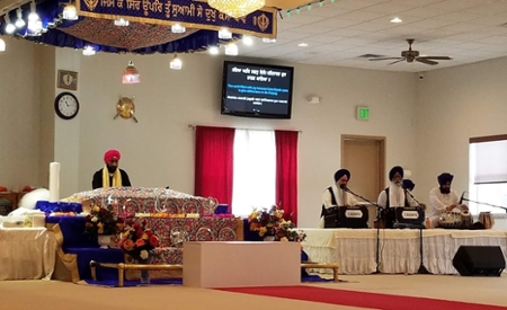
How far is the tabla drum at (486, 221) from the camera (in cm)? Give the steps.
Edges: (485, 211), (485, 229)
Actual span: about 23.3 cm
Span in pixels = 229 - 211 = 18 px
Focal length: about 940 px
Distance = focal length * actual span / span in pixels = 940 * 23.3 / 18 = 1216.8 cm
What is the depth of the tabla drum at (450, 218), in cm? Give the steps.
Edges: (438, 220), (462, 220)
Actual span: about 31.0 cm
Span in pixels = 462 - 438 = 24 px
Distance = focal length * actual span / span in pixels = 940 * 31.0 / 24 = 1214.2 cm
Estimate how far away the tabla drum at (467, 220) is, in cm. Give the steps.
Edges: (466, 211), (468, 228)
Actual span: about 22.4 cm
Span in pixels = sqrt((468 - 466)^2 + (228 - 211)^2) = 17 px
Distance = focal length * actual span / span in pixels = 940 * 22.4 / 17 = 1238.6 cm
